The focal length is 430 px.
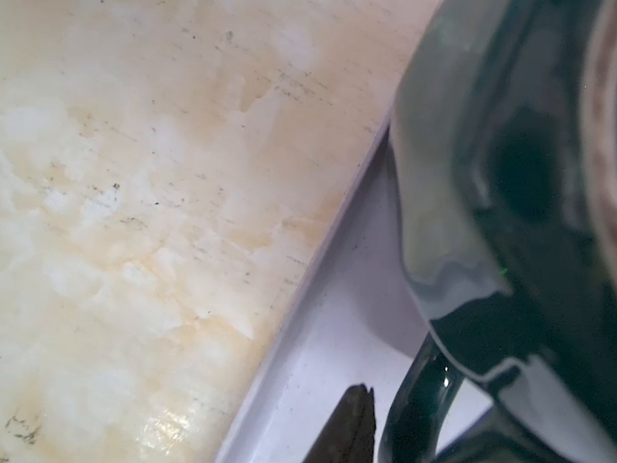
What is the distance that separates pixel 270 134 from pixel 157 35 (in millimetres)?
49

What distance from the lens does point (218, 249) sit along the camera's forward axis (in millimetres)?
154

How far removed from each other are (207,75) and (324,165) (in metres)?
0.048

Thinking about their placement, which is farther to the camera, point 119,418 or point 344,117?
point 119,418

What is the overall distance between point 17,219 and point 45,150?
2.2 centimetres

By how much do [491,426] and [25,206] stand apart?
0.157 metres

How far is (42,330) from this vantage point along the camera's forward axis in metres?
0.168

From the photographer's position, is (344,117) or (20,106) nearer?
(344,117)

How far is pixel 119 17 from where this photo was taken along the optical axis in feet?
0.520

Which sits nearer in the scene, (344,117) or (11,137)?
(344,117)

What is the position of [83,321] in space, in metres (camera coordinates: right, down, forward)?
(-0.066, 0.024, 0.165)

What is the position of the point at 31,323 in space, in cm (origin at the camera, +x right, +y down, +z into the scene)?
(-8.1, 2.4, 16.8)

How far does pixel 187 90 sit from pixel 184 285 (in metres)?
0.059

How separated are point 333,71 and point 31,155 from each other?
99 millimetres

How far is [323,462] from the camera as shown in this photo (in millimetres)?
79

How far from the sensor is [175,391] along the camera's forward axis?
0.159 m

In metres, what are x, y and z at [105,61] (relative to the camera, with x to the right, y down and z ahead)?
(-0.064, -0.054, 0.160)

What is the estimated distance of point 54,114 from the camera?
0.164m

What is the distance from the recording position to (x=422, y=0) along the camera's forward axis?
13.4 cm

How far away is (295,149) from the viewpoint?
0.481 ft

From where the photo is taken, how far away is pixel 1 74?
168 millimetres
